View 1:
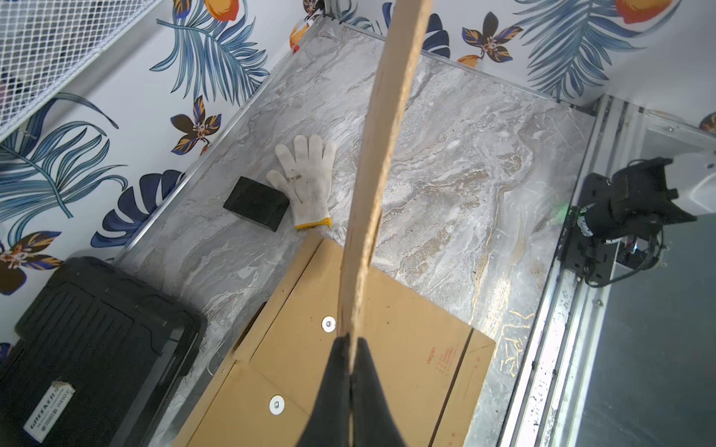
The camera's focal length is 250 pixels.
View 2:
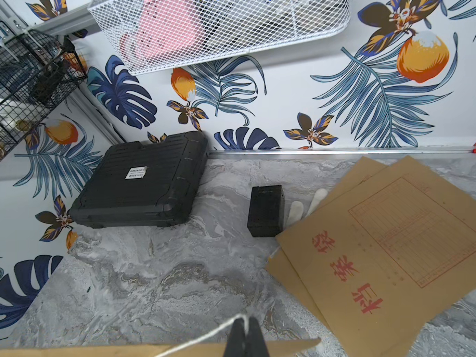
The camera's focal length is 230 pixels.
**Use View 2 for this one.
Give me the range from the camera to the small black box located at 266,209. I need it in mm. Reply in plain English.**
The distance between the camera and the small black box located at 266,209 comes out to 501 mm.

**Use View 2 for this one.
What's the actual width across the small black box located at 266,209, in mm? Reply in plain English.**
A grasp on the small black box located at 266,209 requires a jaw opening of about 78 mm.

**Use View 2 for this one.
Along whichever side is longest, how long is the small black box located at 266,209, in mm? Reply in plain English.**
Taking its longest dimension, the small black box located at 266,209 measures about 110 mm.

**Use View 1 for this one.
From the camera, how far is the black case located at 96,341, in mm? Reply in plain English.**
From the lens, the black case located at 96,341 is about 377 mm away.

